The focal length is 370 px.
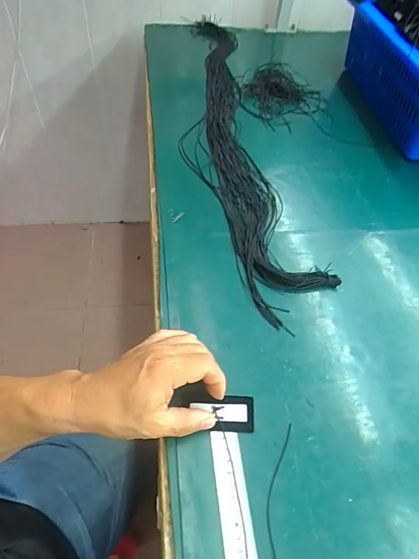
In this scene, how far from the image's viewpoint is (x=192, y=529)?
311mm

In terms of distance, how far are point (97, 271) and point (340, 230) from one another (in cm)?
114.7

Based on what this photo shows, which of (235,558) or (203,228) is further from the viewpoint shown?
(203,228)

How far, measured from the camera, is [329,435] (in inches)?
14.55

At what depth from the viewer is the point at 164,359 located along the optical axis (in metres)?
0.329

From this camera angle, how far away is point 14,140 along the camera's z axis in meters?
1.255

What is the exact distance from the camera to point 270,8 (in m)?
1.078

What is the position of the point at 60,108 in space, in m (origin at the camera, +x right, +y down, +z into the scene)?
(-0.478, -0.548, 1.199)

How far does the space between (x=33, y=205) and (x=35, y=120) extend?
0.344 m

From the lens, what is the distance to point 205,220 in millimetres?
542

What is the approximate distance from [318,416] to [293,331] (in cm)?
9.9

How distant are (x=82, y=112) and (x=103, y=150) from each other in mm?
142

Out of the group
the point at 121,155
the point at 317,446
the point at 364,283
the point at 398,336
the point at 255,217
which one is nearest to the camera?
the point at 317,446

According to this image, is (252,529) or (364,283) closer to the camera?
(252,529)

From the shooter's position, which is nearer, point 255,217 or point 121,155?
point 255,217

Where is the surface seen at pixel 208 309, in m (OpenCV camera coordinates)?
(-0.001, 0.037, 0.451)

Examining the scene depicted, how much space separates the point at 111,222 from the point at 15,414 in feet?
4.433

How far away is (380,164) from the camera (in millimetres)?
656

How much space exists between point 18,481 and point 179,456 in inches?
10.64

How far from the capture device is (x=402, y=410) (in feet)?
1.284

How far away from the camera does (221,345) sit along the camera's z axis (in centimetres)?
42.2

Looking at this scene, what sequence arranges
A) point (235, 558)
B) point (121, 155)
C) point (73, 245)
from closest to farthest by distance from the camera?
point (235, 558) → point (121, 155) → point (73, 245)

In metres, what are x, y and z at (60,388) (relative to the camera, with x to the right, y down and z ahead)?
(-0.129, 0.094, 0.324)
